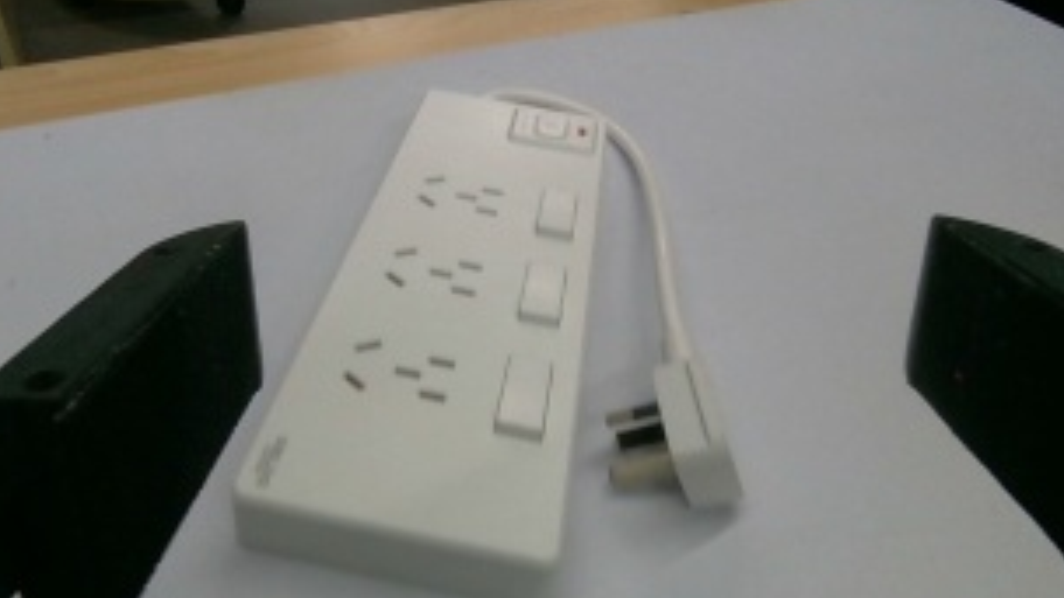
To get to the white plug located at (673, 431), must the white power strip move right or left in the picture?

right

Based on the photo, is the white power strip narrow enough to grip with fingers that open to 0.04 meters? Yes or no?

No.

